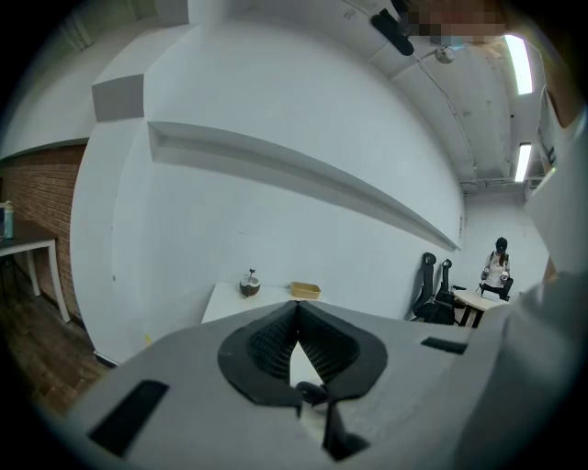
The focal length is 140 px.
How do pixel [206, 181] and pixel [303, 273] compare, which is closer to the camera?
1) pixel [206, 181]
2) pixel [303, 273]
1)
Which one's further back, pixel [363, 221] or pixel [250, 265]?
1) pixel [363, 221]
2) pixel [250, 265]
1)
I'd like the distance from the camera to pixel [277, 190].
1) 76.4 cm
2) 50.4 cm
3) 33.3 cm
1)
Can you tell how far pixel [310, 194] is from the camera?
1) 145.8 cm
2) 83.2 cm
2)
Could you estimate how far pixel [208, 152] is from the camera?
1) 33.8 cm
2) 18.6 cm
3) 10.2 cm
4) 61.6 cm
4)
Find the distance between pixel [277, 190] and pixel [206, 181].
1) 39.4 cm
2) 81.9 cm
1)
